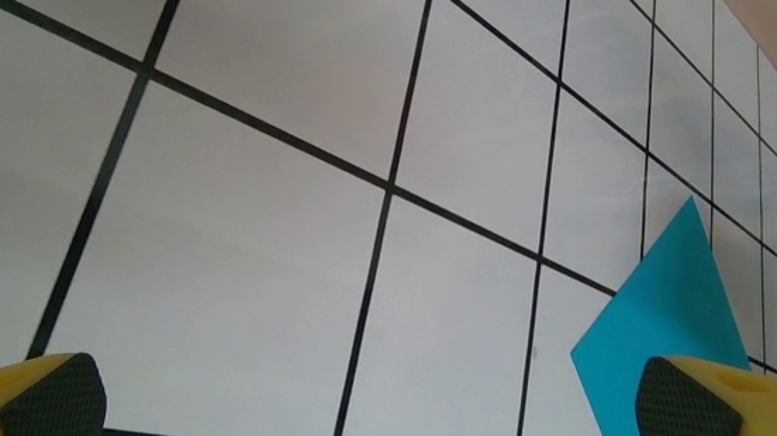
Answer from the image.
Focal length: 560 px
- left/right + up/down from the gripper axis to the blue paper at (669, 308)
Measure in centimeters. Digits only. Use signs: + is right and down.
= 19.1, 15.7
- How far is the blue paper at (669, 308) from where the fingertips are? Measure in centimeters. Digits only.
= 32.3
